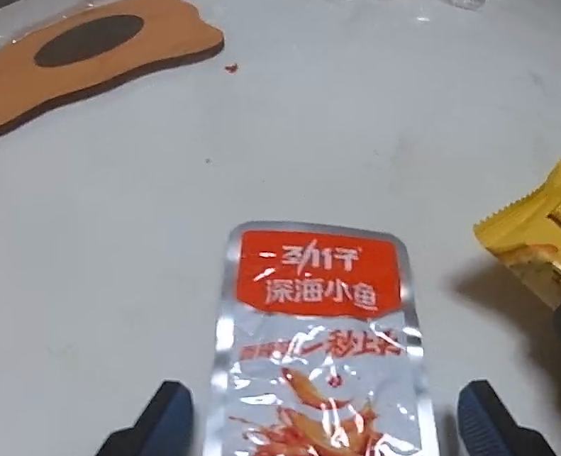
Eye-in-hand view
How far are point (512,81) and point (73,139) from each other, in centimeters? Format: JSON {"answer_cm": 28.7}
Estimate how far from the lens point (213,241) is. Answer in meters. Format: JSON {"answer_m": 0.171}
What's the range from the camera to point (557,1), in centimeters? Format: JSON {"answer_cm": 44.5}
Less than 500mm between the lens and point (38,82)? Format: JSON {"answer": true}
